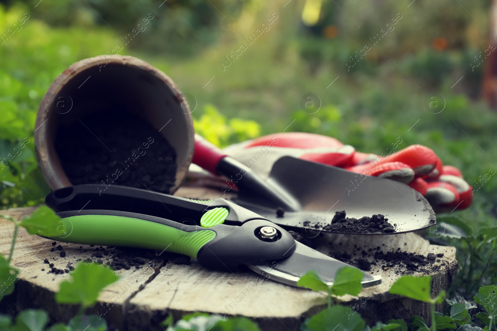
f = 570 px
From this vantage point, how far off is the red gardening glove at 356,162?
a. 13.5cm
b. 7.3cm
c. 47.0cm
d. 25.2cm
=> c
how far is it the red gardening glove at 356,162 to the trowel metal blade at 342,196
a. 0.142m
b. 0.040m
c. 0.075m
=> c
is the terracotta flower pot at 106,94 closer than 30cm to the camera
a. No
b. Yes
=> a
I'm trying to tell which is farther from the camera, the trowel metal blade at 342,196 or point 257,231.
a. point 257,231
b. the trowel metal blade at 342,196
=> b
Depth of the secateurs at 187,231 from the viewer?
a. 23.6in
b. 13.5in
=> b
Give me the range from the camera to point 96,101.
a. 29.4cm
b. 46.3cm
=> b
